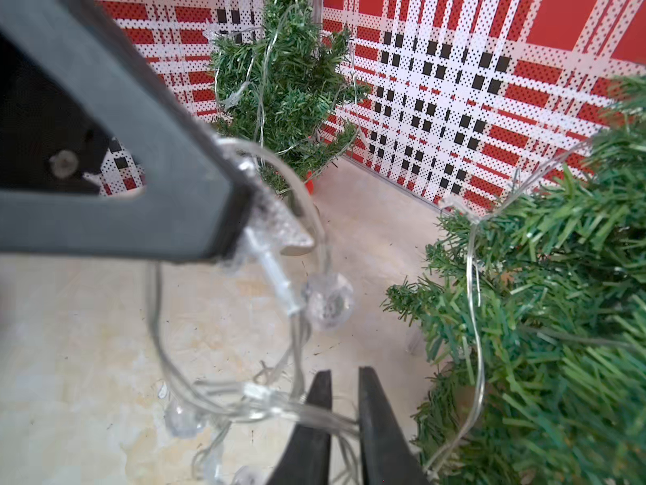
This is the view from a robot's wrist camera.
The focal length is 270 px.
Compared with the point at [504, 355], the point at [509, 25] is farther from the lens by 288 mm.
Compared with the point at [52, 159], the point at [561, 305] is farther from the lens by 65 mm.
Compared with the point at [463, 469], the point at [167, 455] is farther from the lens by 131 mm.
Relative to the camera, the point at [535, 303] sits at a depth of 149 mm.
